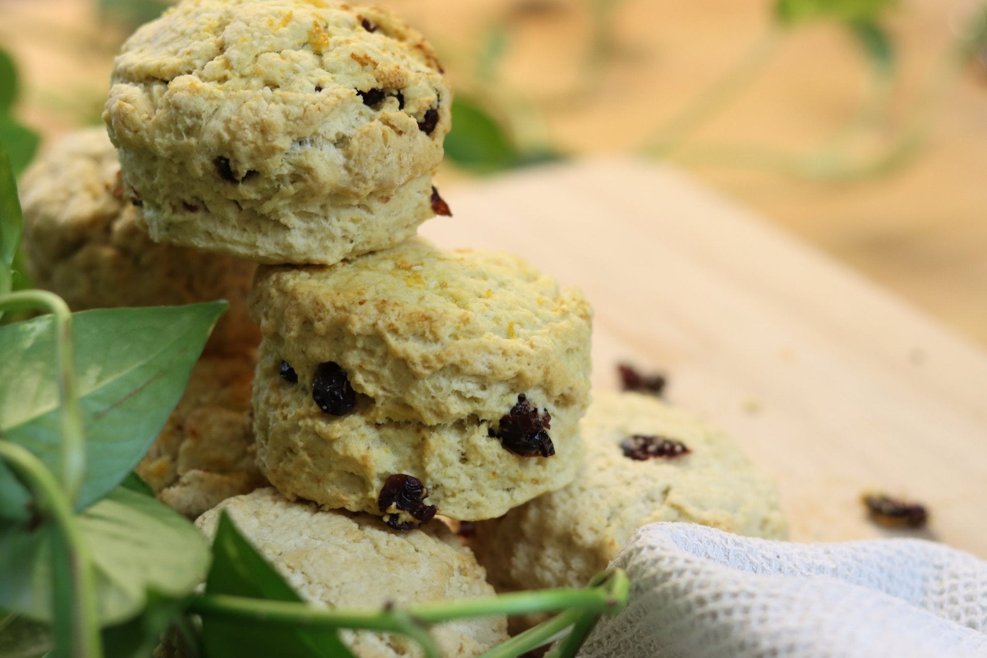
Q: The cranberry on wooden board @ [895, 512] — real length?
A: 1.4 centimetres
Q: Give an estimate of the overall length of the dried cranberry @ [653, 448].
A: 1.3 centimetres
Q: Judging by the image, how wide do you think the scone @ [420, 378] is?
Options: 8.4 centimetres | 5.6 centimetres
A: 5.6 centimetres
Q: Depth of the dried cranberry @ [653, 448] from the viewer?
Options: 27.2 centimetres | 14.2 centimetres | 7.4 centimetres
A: 27.2 centimetres
